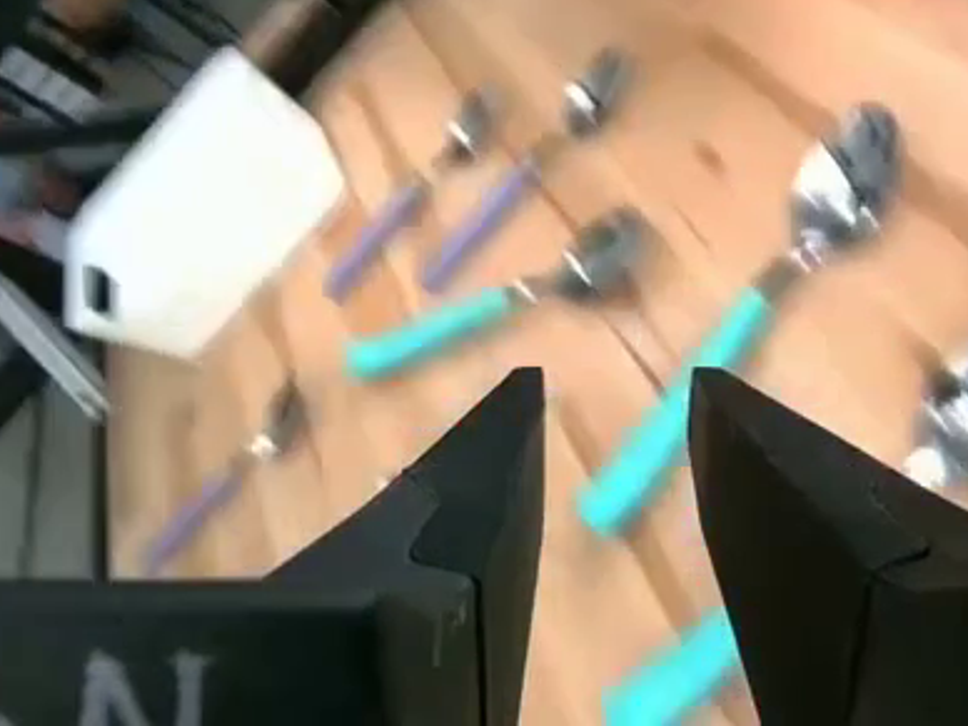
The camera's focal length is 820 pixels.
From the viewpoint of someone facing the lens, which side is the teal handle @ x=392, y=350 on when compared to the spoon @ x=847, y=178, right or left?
right

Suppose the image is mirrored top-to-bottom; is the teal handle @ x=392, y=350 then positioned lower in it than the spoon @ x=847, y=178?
no

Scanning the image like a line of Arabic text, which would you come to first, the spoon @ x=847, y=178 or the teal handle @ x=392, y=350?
the spoon

